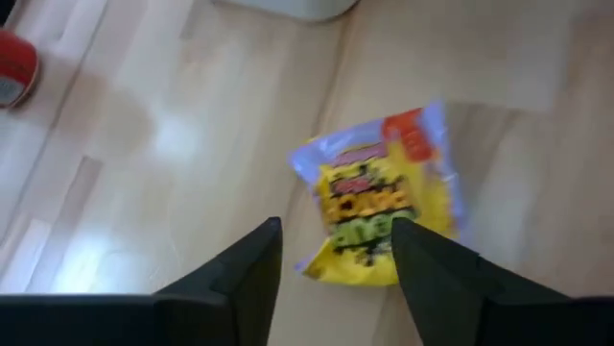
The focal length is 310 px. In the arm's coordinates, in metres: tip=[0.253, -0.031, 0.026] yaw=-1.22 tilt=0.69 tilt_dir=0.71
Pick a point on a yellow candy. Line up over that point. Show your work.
Yellow candy: pixel (378, 196)
Going straight down, the gripper lands at: (348, 235)
Offset right in the picture ≈ 0.014 m
Offset up in the picture ≈ 0.015 m
Picture right, in the arm's axes = (cos(yaw), sin(yaw)) = (cos(-1.22), sin(-1.22)) = (0.344, -0.939)
Picture up, in the arm's axes = (-sin(yaw), cos(yaw)) = (0.939, 0.344)
Move = offset right × picture right + offset up × picture up = 0.014 × (0.344, -0.939) + 0.015 × (0.939, 0.344) = (0.019, -0.008) m
New position = tip + move = (0.253, -0.031) + (0.019, -0.008) = (0.272, -0.039) m
Length of the move = √(0.019² + (-0.008)²) = 0.021 m
Lined up before moving (within 0.02 m)? 0.021 ≥ 0.02, so no
